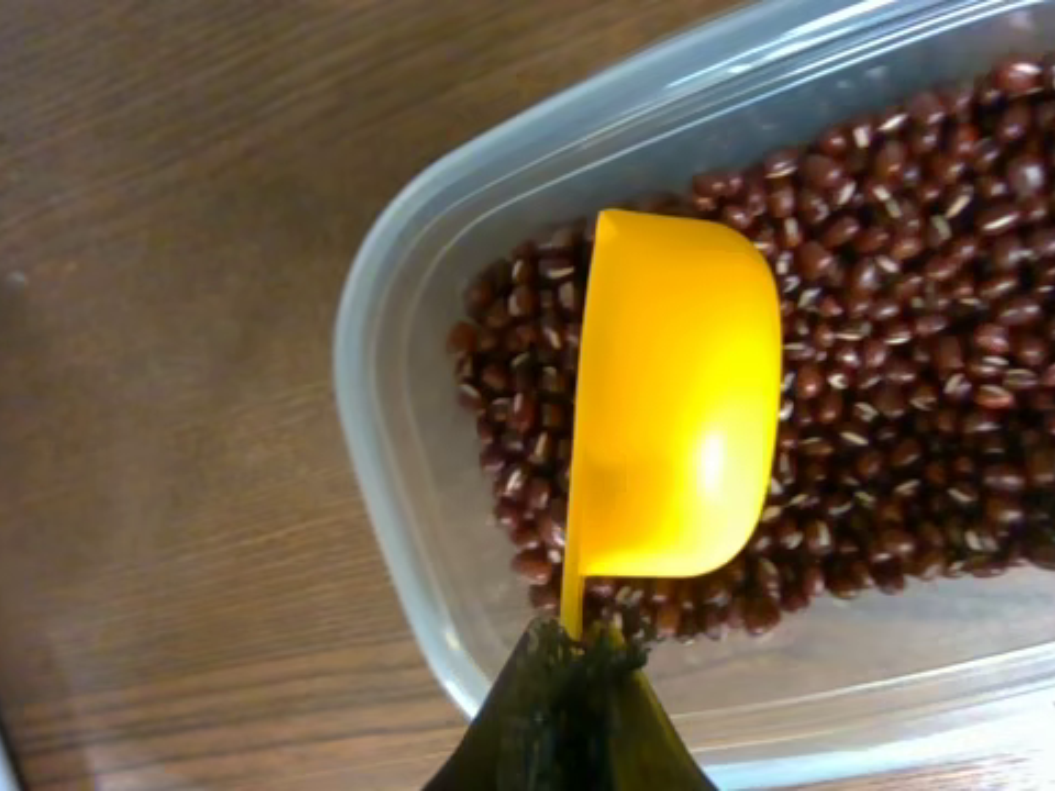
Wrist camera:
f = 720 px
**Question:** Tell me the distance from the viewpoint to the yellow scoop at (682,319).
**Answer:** 105 mm.

